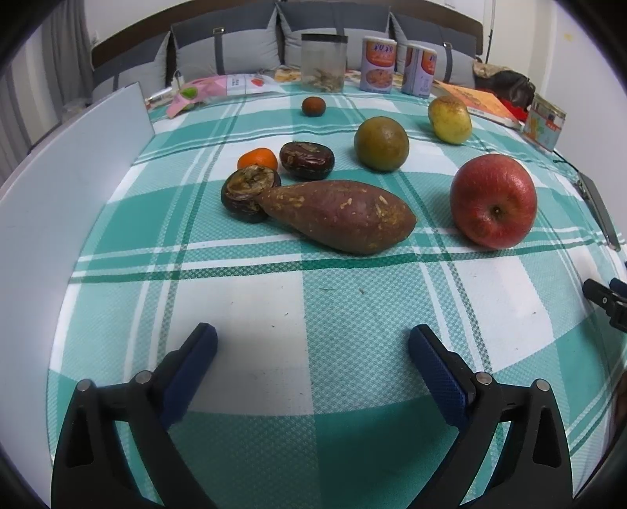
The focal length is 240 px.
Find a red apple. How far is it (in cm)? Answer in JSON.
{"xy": [492, 201], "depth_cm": 11.4}
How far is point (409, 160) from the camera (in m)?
0.21
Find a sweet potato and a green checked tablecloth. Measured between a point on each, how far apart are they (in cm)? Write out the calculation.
Sweet potato: pixel (336, 215), depth ≈ 11.9 cm
Green checked tablecloth: pixel (313, 305), depth ≈ 12.3 cm
Gap across the image ≈ 4.7 cm
Depth gap = 12.3 - 11.9 = 0.4 cm
Distance = √(gap across the image² + depth gap²) = √(4.7² + 0.4²) = 4.7 cm
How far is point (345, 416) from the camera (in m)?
0.09
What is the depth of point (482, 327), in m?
0.11
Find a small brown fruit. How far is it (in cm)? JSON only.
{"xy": [313, 106], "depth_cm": 26.3}
